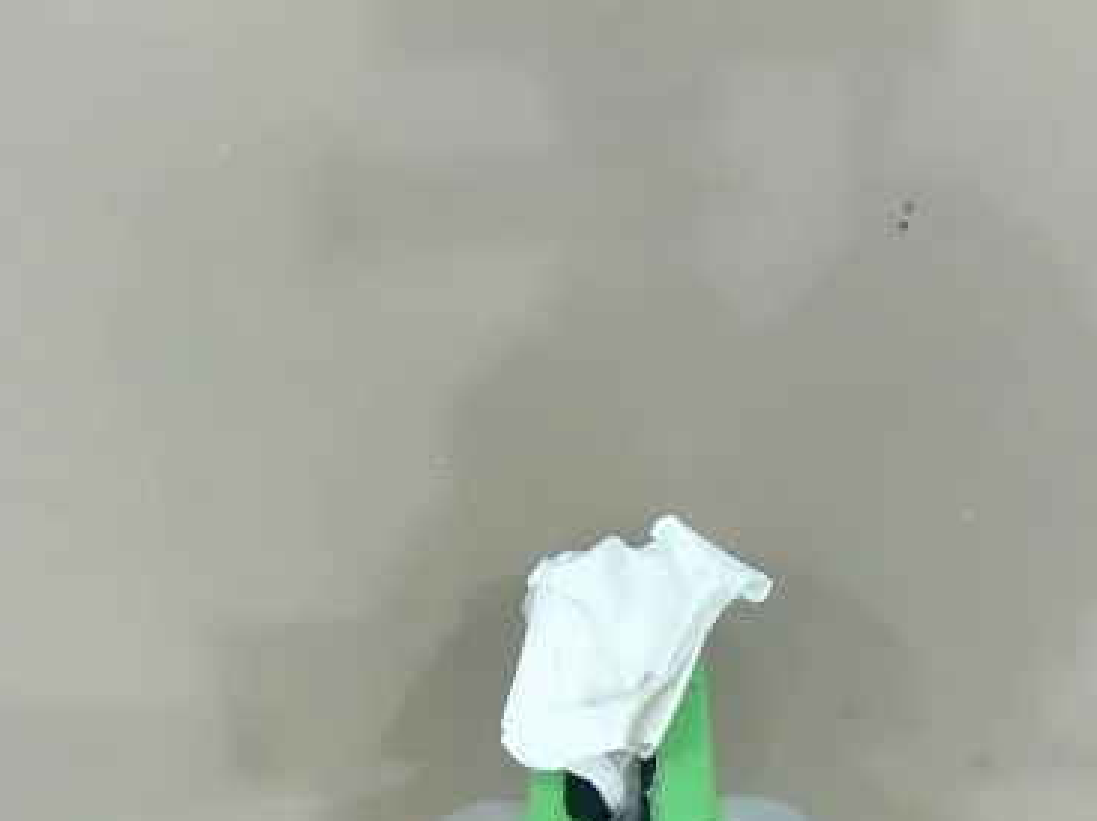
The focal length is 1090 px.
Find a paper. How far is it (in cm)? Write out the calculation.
Location: (621, 615)
Endpoints: (532, 765), (685, 529)
Size in the image = sqrt((685 - 532)^2 + (765 - 529)^2) = 281 px
True size: about 3.4 cm
Distance from the camera = focal length * true size / size in the image = 1090 * 3.4 / 281 = 13.2 cm
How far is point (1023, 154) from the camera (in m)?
0.144
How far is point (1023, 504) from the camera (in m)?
0.155
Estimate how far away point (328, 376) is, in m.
0.152
